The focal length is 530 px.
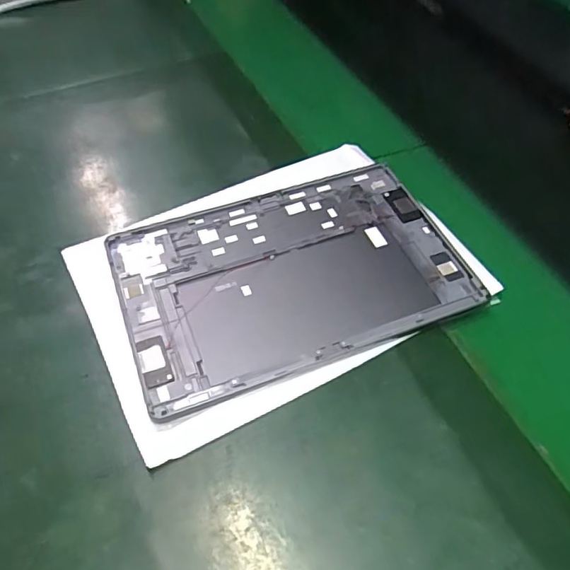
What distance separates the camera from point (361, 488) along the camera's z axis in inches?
12.38

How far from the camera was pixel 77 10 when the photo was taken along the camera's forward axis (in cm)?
70.1

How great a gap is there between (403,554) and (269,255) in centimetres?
22.9

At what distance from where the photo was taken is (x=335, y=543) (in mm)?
295

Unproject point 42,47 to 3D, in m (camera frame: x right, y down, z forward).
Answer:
(-0.316, -0.310, 0.684)

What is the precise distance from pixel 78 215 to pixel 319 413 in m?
0.265

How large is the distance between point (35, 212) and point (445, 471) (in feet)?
1.235

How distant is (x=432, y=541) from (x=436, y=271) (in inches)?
7.71

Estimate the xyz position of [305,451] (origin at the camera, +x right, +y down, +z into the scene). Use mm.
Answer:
(13, 104, 327)

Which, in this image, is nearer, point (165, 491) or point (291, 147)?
point (165, 491)

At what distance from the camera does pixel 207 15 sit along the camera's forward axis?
2.534 ft

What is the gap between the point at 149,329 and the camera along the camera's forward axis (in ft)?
1.225

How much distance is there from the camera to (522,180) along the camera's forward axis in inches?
22.99

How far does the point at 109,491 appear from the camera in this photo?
0.308 m

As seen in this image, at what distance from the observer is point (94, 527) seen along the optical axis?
0.975 feet

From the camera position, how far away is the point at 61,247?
1.394ft

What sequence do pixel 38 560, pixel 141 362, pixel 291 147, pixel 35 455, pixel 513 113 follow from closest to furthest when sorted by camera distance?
1. pixel 38 560
2. pixel 35 455
3. pixel 141 362
4. pixel 291 147
5. pixel 513 113

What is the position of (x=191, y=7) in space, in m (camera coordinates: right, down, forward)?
(-0.135, -0.401, 0.760)

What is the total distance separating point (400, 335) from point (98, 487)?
219 millimetres

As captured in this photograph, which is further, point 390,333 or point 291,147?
point 291,147

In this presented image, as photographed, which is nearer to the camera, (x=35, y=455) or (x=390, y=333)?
(x=35, y=455)

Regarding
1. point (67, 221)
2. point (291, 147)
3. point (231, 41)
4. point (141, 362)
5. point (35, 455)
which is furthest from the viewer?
point (231, 41)

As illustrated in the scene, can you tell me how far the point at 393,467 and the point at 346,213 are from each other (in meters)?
0.215
